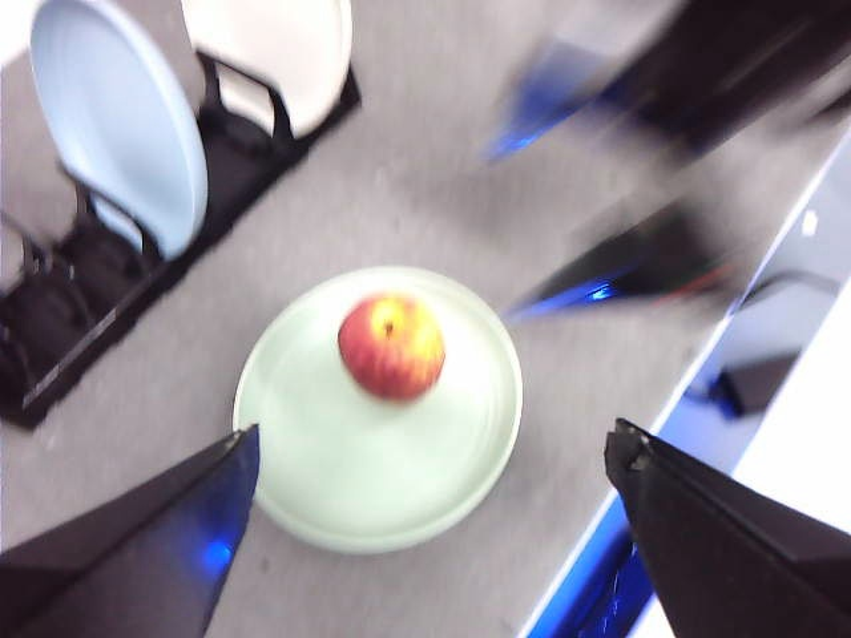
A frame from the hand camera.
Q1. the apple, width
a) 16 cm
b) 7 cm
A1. b

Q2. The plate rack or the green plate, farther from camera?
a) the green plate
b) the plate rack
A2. b

